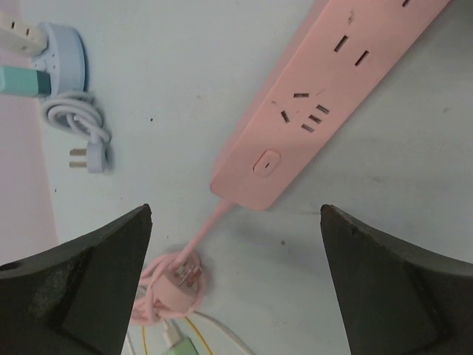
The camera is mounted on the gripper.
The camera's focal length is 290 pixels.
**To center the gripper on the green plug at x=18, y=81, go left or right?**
left

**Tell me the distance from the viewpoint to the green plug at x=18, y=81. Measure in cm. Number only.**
31.7

